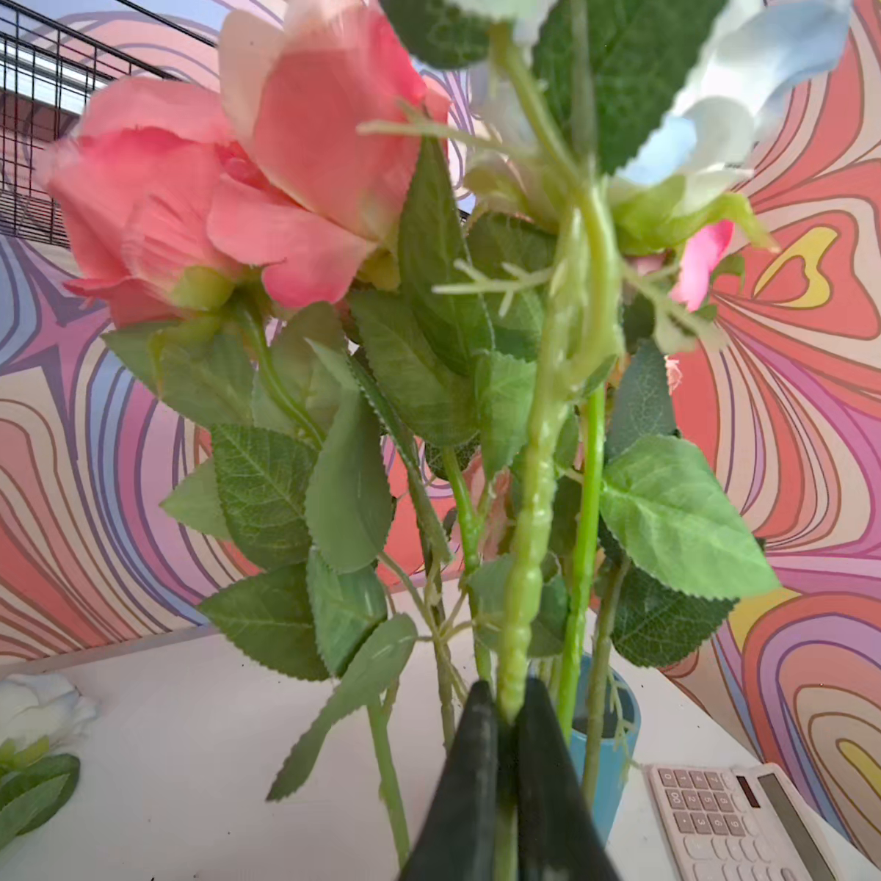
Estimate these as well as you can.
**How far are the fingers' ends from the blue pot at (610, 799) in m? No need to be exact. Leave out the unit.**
0.24

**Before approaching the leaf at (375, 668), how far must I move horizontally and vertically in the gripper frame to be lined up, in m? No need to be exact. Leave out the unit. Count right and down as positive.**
(-0.04, 0.04)

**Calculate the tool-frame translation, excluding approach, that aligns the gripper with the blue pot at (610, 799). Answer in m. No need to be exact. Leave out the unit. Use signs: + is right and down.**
(0.06, 0.21)

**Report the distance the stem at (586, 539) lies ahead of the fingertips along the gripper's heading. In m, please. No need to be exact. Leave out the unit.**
0.03

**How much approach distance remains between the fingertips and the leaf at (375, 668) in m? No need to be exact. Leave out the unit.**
0.04

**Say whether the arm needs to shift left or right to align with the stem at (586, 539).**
right

